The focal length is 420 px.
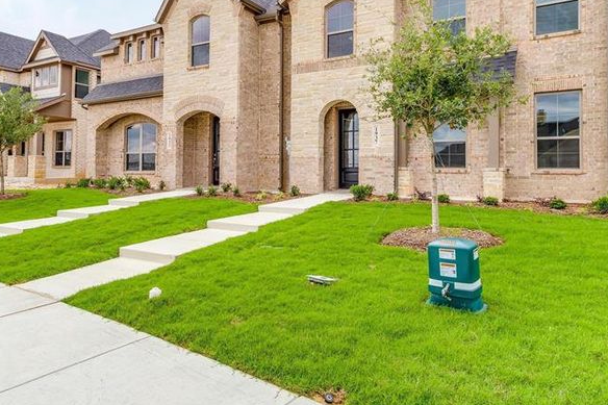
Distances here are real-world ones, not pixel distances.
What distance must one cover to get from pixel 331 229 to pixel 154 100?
1254 centimetres

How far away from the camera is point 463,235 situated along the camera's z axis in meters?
8.12

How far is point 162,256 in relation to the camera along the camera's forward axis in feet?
24.0

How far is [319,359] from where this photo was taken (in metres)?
3.77

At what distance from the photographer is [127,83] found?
1949cm

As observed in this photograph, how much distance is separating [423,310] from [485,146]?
9.69 meters

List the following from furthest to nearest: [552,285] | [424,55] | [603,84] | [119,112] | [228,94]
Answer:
[119,112] → [228,94] → [603,84] → [424,55] → [552,285]

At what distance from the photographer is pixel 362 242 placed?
7.93 metres

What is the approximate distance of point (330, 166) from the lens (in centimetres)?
1547

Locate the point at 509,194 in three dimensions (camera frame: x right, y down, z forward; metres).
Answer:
(5.86, -0.27, 13.10)

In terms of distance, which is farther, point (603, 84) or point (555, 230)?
point (603, 84)

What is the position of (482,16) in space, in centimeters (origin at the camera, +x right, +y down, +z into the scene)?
(519, -553, 1305)

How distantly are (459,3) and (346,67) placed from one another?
3804mm

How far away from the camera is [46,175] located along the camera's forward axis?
23186 millimetres

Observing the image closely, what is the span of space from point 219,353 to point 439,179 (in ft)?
37.0

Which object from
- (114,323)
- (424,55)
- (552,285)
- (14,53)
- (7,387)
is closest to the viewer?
(7,387)

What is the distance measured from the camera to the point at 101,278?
640 centimetres

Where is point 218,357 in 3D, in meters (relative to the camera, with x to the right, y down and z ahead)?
(-0.81, 1.43, 3.90)

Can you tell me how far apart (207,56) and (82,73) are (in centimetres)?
1160

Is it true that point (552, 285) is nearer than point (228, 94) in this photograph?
Yes

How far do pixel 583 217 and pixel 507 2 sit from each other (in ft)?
22.1

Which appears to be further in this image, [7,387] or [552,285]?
[552,285]

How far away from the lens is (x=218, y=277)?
6049 mm
